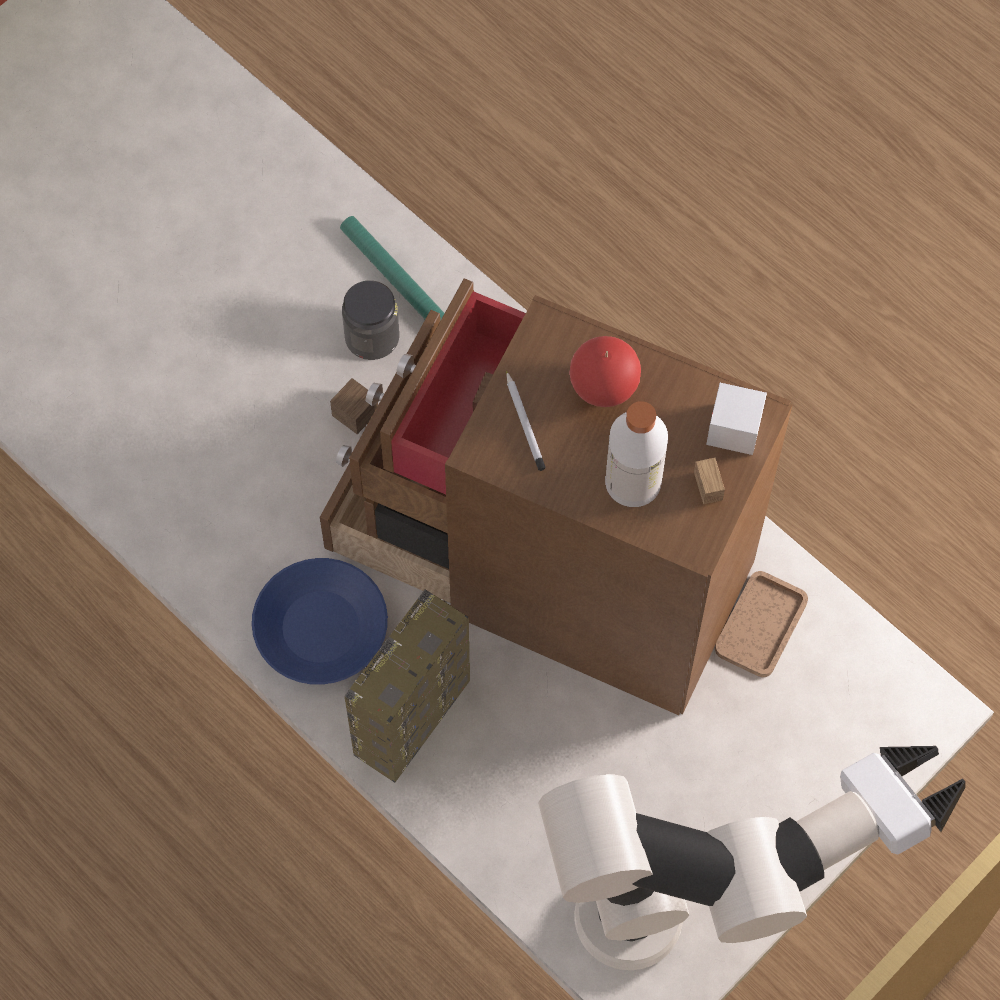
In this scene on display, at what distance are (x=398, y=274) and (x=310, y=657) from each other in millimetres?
530

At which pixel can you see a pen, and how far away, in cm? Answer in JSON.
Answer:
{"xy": [525, 423], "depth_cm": 270.5}

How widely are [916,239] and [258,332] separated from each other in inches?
54.34

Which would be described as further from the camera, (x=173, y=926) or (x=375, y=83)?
(x=375, y=83)

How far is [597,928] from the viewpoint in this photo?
9.493 ft

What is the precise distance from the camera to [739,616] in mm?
3087

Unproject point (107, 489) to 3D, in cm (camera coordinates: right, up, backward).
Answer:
(-49.2, 1.3, -315.8)

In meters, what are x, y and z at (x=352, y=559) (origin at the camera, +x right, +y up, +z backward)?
(-0.182, -0.073, -3.112)

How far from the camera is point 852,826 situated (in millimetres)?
2628

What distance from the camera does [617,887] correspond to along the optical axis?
8.507 feet

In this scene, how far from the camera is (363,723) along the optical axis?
2869 mm

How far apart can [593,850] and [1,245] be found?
1.27m

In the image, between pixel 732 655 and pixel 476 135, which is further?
pixel 476 135

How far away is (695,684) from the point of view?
3034 millimetres

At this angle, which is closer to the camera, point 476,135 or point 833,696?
point 833,696

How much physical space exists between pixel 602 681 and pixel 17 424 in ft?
2.67

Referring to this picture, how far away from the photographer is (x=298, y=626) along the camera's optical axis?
10.101 ft

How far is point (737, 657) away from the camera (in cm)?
305.6

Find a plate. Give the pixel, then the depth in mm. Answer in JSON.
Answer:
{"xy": [319, 621], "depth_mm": 3082}
